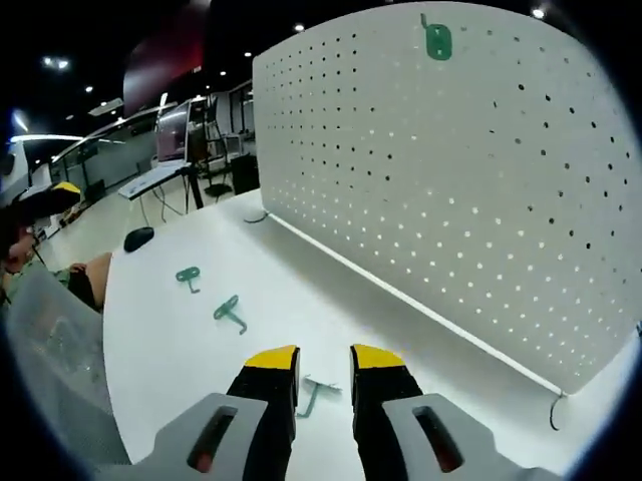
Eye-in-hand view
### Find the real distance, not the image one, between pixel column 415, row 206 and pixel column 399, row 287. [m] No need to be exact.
roughly 0.11 m

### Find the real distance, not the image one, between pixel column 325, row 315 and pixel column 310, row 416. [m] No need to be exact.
roughly 0.13 m

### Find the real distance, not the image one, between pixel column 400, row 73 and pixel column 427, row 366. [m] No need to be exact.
roughly 0.31 m

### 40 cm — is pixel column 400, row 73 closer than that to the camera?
yes

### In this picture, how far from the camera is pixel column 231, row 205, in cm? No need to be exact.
roughly 54 cm

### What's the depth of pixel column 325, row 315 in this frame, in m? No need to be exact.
roughly 0.25 m

